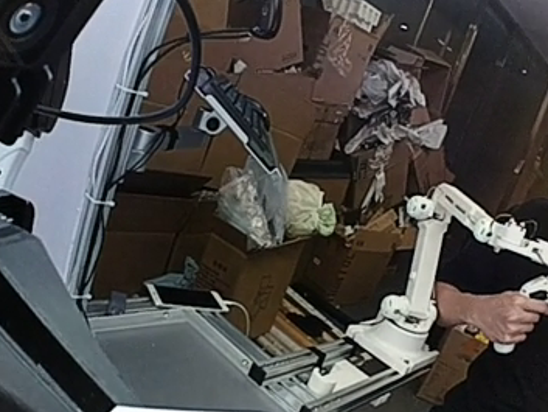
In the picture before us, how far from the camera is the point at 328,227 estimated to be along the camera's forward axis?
235.1cm

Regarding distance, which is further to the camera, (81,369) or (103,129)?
(103,129)

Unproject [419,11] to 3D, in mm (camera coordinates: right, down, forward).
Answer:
(1034, -1395, 3487)

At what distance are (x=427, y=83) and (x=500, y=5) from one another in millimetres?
1071

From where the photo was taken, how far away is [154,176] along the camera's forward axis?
2177 millimetres

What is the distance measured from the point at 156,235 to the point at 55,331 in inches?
87.78

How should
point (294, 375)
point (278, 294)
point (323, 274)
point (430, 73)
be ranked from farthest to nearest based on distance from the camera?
point (430, 73)
point (323, 274)
point (278, 294)
point (294, 375)

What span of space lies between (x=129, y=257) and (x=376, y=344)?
1510 millimetres

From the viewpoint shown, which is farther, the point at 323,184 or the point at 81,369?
the point at 323,184

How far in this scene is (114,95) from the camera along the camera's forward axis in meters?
0.680

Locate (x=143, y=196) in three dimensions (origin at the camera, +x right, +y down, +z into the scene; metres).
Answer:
(-0.549, -0.041, 2.167)

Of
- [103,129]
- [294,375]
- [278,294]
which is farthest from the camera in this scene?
[278,294]

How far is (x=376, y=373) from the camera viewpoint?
0.890 metres

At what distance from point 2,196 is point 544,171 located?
16.211 ft

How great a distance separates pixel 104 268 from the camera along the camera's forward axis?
2.159m

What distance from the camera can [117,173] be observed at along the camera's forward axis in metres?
0.710

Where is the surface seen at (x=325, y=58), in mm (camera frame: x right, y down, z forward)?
(288, -840, 2901)

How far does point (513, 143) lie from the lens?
4600 millimetres

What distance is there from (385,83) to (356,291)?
4.412ft

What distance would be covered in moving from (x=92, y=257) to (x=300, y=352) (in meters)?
0.380

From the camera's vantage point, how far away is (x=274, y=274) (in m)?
2.282

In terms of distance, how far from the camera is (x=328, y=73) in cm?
293.9

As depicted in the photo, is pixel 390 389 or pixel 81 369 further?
pixel 390 389
